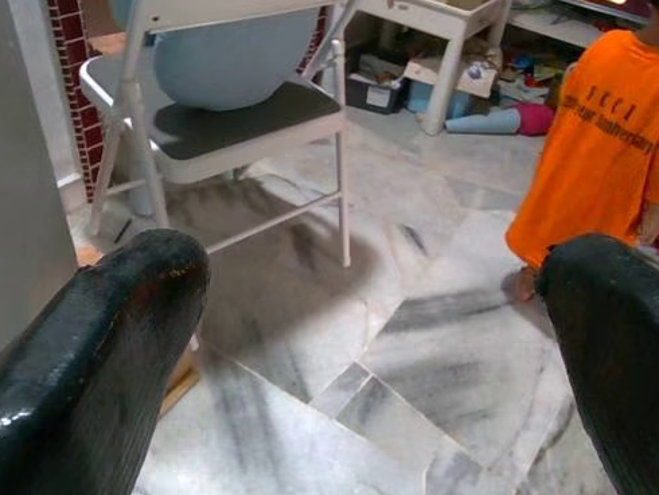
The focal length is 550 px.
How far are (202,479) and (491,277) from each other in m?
0.780

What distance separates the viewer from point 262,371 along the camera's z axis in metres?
1.030

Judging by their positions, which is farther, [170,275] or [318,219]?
[318,219]

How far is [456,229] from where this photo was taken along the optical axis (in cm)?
141.9

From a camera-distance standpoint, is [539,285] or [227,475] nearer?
[539,285]

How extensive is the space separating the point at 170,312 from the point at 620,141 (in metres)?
1.002

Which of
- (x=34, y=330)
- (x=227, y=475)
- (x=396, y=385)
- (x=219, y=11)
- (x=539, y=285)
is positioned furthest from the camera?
(x=396, y=385)

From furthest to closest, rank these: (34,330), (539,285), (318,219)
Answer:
(318,219), (539,285), (34,330)

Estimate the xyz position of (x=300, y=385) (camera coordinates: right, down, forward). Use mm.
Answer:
(-54, 255, 1018)

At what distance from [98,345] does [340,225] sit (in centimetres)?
114.7

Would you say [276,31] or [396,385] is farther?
[396,385]

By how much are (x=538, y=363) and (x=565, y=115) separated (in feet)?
1.634

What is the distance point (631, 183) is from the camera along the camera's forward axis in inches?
36.75

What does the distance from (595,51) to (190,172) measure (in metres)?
0.732

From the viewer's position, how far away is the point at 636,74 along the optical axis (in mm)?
881

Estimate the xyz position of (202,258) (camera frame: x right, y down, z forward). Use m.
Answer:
(-0.023, 0.002, 0.097)

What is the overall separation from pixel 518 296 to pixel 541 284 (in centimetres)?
122.2

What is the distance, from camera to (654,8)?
0.864 m

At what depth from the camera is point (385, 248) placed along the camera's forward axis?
1328 millimetres

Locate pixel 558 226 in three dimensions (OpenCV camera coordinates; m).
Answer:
(0.446, -0.041, 1.057)

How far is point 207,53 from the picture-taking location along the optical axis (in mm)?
816

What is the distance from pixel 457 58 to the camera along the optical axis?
1.631m

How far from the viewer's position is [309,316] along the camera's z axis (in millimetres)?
1142
